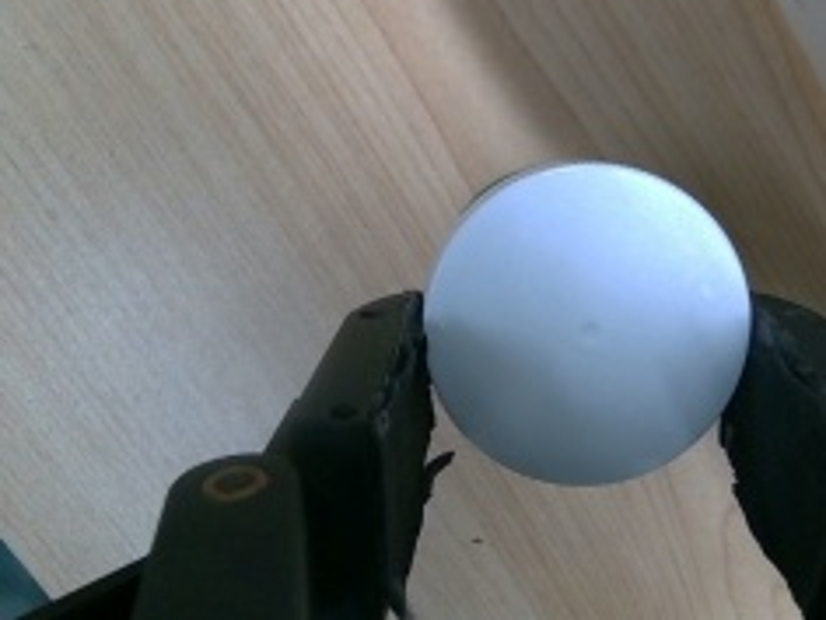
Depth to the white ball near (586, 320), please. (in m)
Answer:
0.088 meters
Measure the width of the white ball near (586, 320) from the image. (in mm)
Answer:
38 millimeters
